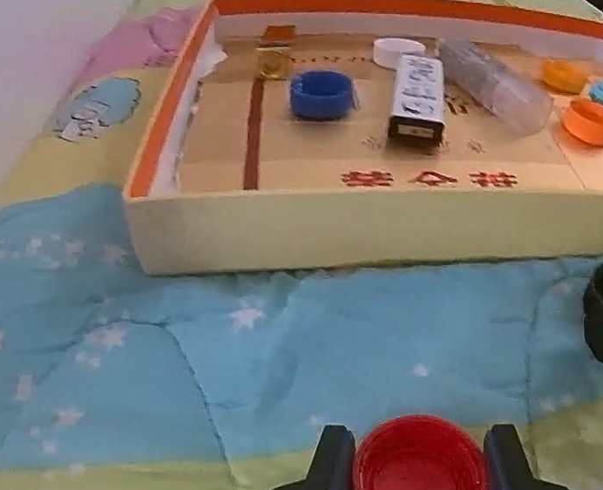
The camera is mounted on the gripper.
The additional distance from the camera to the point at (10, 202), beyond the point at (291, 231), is 5.2 cm.
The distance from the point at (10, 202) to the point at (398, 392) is 19.1 cm.
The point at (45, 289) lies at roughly 17.9 cm from the camera.
